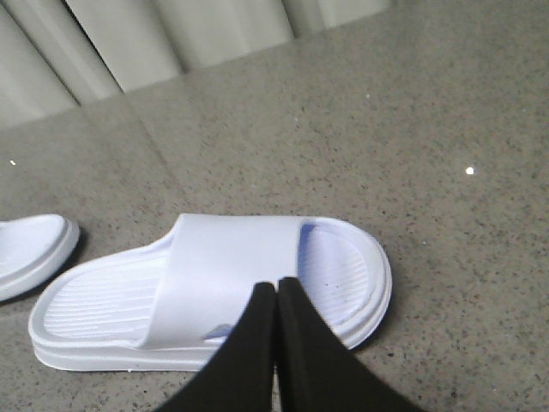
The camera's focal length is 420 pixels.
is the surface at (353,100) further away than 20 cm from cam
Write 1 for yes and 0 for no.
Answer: 1
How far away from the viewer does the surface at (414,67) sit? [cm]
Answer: 41.7
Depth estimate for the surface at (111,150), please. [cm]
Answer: 49.4
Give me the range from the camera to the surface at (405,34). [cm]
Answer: 47.3
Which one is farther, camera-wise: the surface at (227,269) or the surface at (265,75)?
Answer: surface at (265,75)
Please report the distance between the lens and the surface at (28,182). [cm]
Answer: 49.8
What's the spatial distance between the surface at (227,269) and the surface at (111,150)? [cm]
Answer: 32.5
